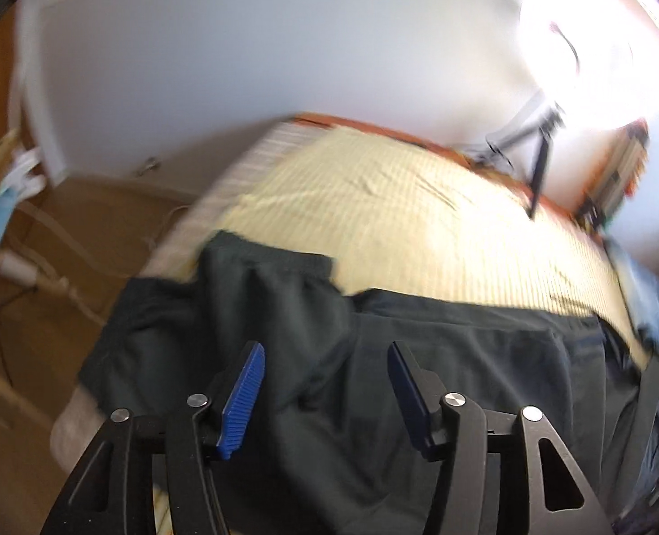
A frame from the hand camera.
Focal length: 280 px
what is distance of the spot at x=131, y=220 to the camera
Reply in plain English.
It's roughly 67.2 cm from the lens.
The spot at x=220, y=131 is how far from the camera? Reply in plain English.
Roughly 55.6 cm from the viewpoint.
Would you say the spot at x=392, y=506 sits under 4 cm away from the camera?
No.
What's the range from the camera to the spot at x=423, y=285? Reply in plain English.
Around 21.2 cm.
